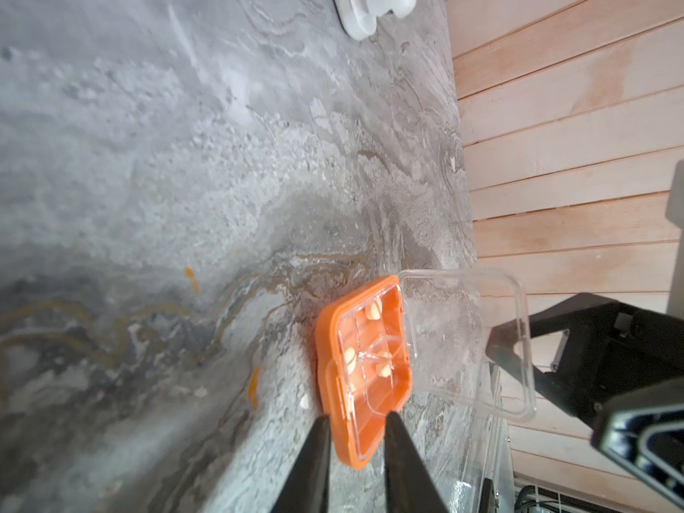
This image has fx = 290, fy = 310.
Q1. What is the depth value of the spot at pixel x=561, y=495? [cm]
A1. Roughly 56.9cm.

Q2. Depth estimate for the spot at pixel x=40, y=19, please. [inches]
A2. It's about 2.5in away.

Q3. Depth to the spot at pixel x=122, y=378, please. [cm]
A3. It's 7.1cm away.

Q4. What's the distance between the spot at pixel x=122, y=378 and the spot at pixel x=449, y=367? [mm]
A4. Somewhere around 277mm.

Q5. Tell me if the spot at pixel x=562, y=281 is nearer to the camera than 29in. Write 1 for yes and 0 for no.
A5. 1

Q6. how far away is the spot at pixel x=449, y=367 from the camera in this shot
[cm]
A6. 28.2cm, roughly.

